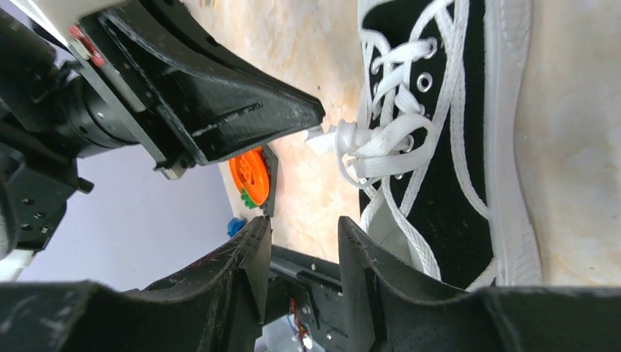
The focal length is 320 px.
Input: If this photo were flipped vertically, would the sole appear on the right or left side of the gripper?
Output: right
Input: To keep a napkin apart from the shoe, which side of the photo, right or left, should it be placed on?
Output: left
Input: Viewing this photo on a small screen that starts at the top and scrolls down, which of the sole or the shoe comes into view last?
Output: the shoe
